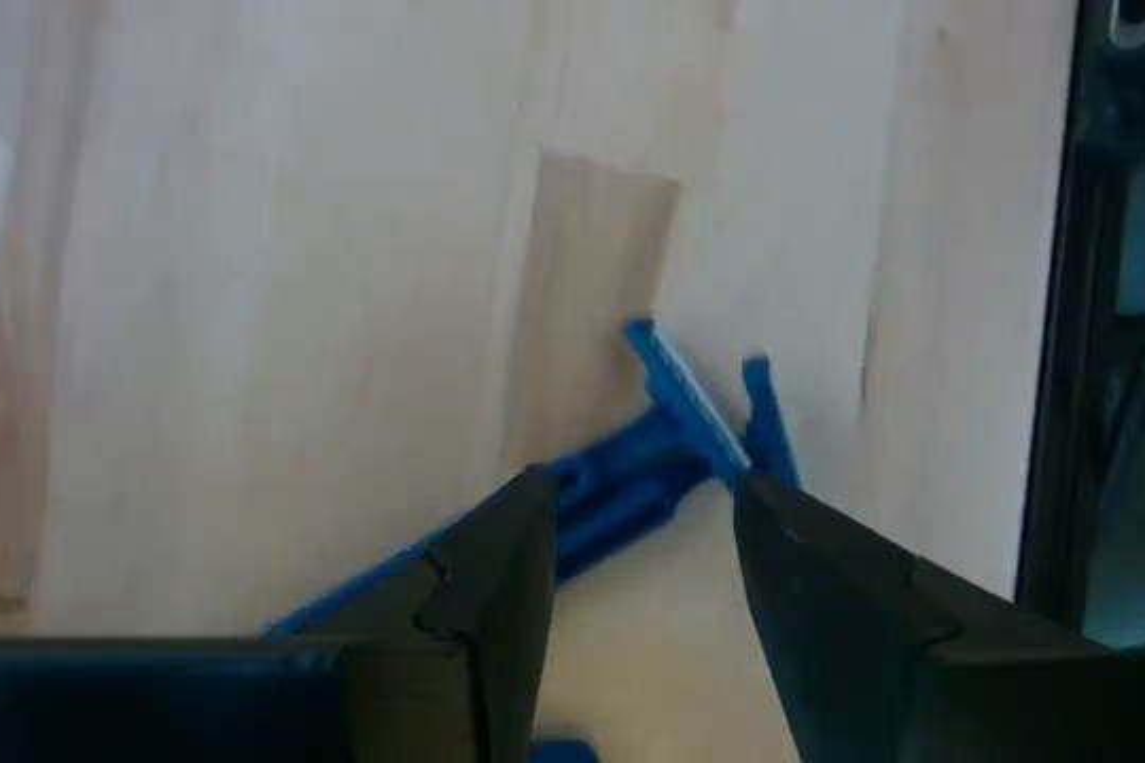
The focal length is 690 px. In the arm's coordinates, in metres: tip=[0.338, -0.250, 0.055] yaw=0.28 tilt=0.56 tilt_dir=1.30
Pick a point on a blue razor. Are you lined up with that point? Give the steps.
Blue razor: at (645, 433)
Going straight down, the gripper lands at: (581, 498)
Error right in the picture ≈ 0.012 m
Error up in the picture ≈ 0.013 m
Picture right, in the arm's axes = (cos(yaw), sin(yaw)) = (cos(0.28), sin(0.28)) = (0.961, 0.276)
Picture up, in the arm's axes = (-sin(yaw), cos(yaw)) = (-0.276, 0.961)
Move = error right × picture right + error up × picture up = 0.012 × (0.961, 0.276) + 0.013 × (-0.276, 0.961) = (0.008, 0.016) m
New position = tip + move = (0.338, -0.250) + (0.008, 0.016) = (0.346, -0.234) m
Distance to move = √(0.008² + 0.016²) = 0.018 m
Lined up (within 0.02 m)? 0.018 < 0.02, so yes
